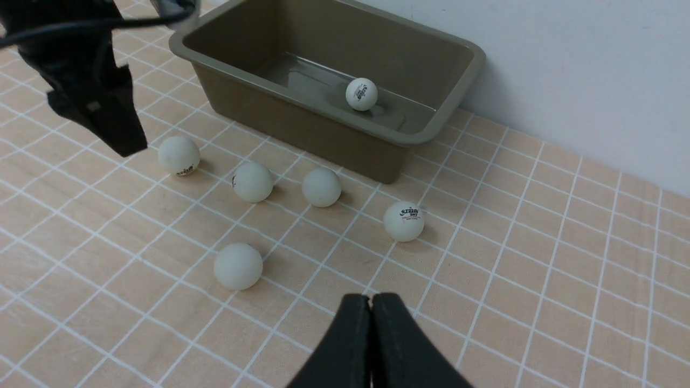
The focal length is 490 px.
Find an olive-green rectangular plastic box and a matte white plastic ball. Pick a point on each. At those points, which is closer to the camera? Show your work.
Olive-green rectangular plastic box: at (276, 52), depth ≈ 68.1 cm
Matte white plastic ball: at (238, 264), depth ≈ 40.1 cm
Compare the depths: 40.1 < 68.1
Closer: matte white plastic ball
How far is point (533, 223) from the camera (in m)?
0.52
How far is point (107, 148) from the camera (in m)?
0.53
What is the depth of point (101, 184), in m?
0.49
